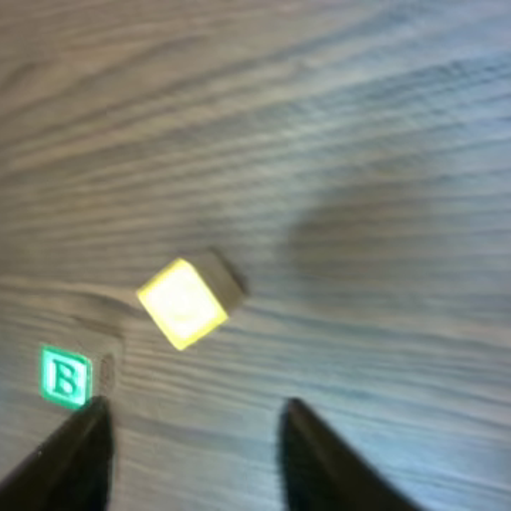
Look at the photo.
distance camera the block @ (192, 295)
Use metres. Looks like 0.193 metres.
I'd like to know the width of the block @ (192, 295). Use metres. Close to 0.040 metres.
